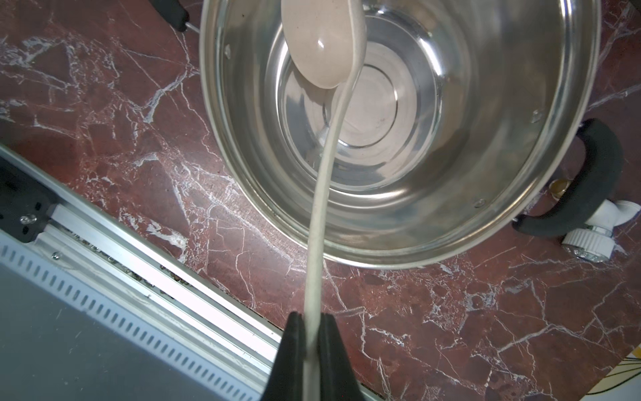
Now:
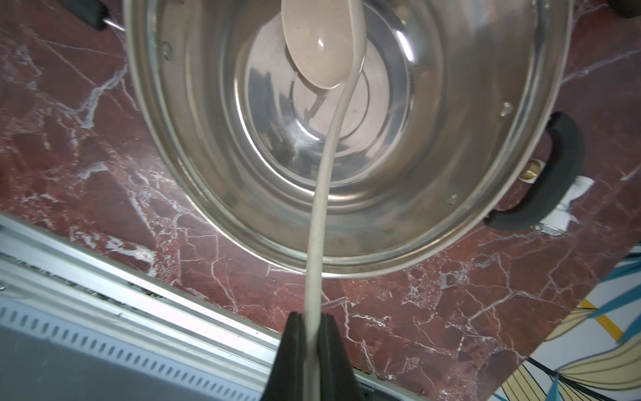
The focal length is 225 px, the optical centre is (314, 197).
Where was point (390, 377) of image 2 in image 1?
out of view
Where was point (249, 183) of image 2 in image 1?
[281, 175]
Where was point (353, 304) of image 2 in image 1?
[370, 315]
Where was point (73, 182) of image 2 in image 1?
[129, 168]
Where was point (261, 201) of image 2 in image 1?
[291, 192]
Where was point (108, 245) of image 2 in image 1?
[149, 228]
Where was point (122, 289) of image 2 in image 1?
[154, 272]
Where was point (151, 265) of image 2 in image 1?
[183, 251]
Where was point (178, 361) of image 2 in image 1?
[194, 351]
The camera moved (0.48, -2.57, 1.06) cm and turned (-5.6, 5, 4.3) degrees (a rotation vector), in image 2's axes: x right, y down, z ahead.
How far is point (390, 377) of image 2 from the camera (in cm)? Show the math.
In image 1: out of view, so can't triangulate
Depth: about 37.3 cm
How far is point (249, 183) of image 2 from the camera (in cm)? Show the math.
In image 1: (281, 175)
Lens distortion: small
Corrected for the turn = (281, 175) rotated by (5.6, -5, -4.3) degrees = (258, 155)
Shift in y = 155 - 183 = -28 px
Pixels from centre = 155 - 197 = -42 px
Depth = (focal length * move down - pixels from centre * move ahead) / shift = (225 * (-2.57) - (-42) * 1.06) / (-28) = (-578.25 - (-44.52)) / (-28) = -533.73 / (-28) = 19.1 cm
